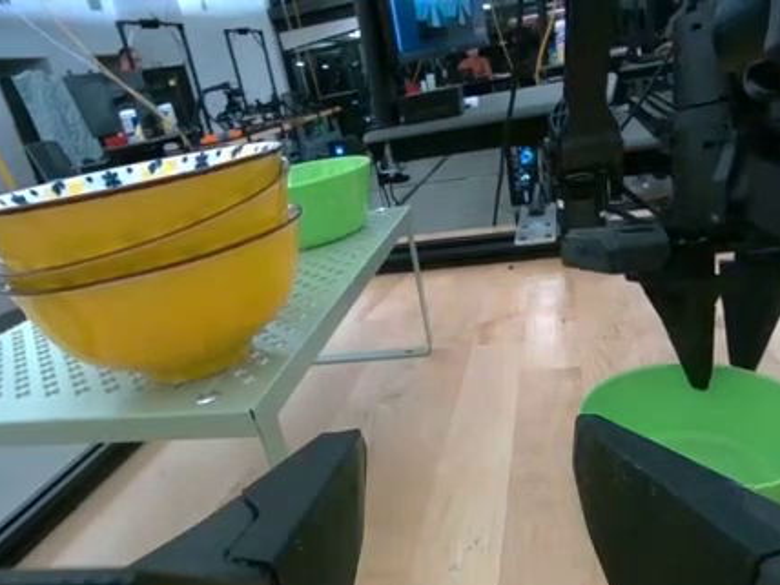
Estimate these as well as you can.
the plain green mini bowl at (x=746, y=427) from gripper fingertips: 29.4 centimeters
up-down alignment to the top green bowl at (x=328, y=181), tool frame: 1.5 centimeters up
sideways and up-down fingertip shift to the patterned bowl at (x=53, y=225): 12.1 centimeters to the left / 2.5 centimeters up
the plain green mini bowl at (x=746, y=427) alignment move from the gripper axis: 18.3 centimeters to the right / 11.0 centimeters down
